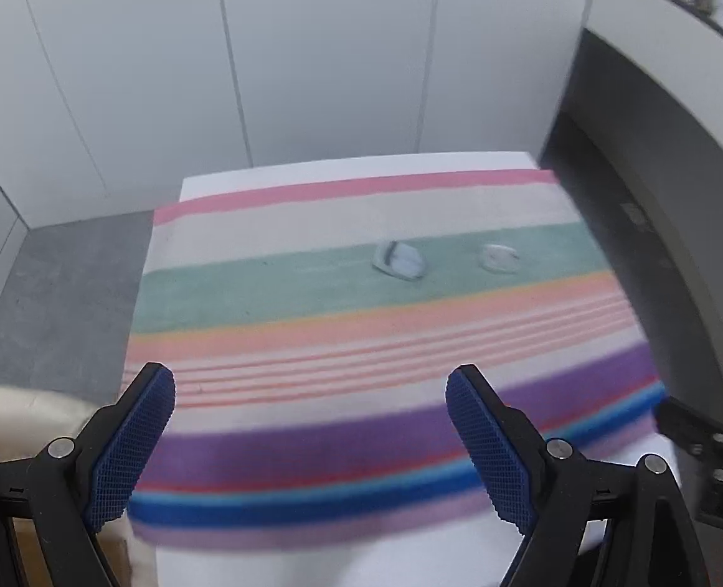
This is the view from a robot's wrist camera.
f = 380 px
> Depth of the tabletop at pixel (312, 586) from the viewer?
24.3 cm from the camera.
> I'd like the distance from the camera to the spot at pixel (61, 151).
77.9 cm or so.
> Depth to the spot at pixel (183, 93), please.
It's about 74.7 cm away.
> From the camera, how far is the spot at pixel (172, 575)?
23.0 cm or so.
